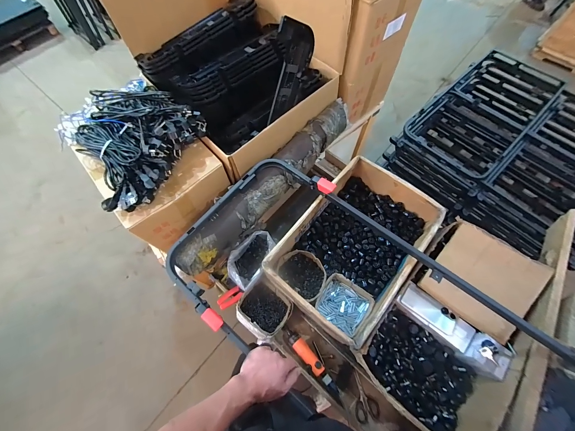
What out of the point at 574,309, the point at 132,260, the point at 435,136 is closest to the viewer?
the point at 574,309

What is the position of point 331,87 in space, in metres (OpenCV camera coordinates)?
(0.166, -0.481, 0.905)

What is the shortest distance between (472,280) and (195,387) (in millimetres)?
1412

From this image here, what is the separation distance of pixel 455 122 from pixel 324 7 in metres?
1.318

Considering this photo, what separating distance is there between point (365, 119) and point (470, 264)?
819 mm

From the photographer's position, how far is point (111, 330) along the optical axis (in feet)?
4.707

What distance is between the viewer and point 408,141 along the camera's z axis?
1391mm

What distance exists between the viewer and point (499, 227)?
48.84 inches

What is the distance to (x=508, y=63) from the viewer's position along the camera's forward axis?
64.72 inches

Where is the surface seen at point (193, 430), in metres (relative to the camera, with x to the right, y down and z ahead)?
(-0.157, 0.357, 0.402)

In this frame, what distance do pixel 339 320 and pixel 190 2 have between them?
4.105 feet

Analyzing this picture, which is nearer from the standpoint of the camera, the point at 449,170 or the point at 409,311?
the point at 409,311

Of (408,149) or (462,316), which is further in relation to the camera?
(408,149)

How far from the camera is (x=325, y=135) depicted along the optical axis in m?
0.910

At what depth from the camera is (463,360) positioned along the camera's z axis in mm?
685

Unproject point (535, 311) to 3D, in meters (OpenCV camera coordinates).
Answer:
(0.688, 0.267, 0.670)

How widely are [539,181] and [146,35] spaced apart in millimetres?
2138

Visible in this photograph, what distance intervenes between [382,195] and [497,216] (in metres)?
0.770

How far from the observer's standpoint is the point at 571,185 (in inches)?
52.71

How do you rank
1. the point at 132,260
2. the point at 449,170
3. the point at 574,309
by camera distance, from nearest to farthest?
the point at 574,309 → the point at 449,170 → the point at 132,260

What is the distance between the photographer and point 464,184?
127.5cm

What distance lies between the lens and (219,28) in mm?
857
